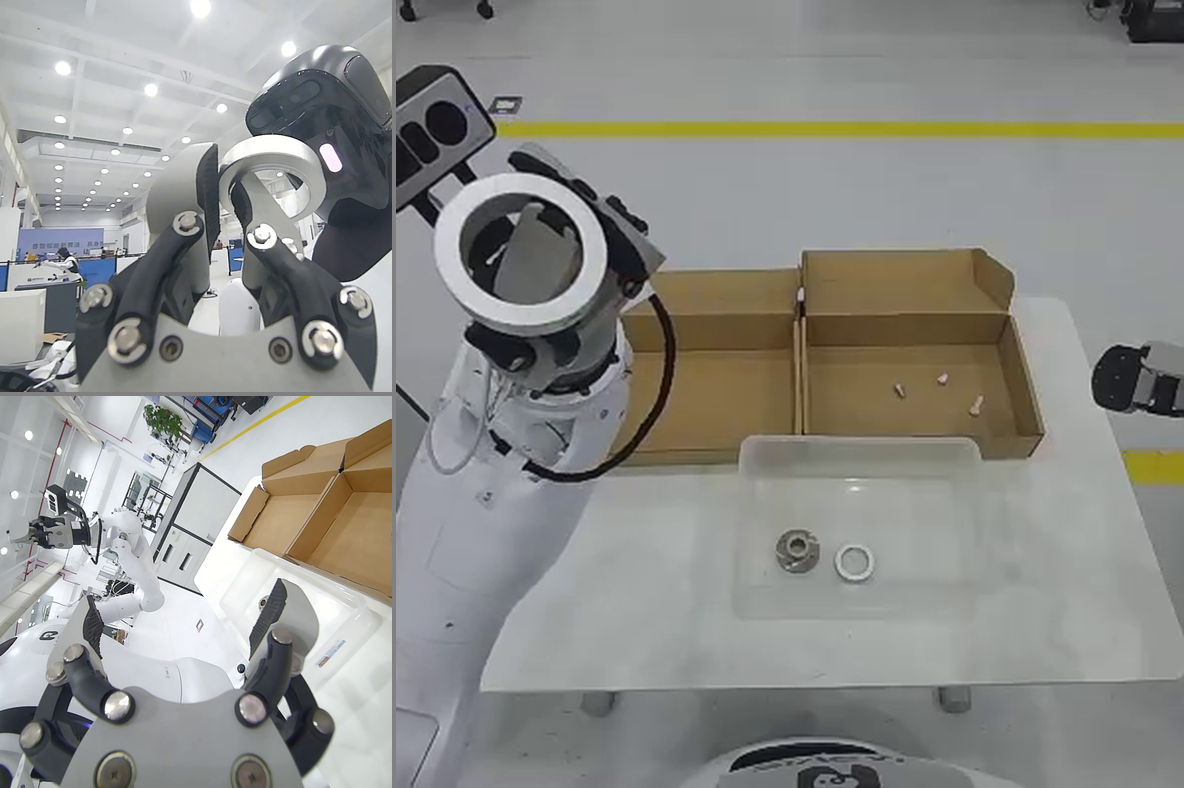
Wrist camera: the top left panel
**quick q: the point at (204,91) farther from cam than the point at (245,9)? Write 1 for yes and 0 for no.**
1

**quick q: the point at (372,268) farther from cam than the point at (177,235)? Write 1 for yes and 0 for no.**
1

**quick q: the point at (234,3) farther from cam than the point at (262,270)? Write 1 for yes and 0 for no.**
1

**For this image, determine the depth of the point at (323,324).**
6.4 centimeters

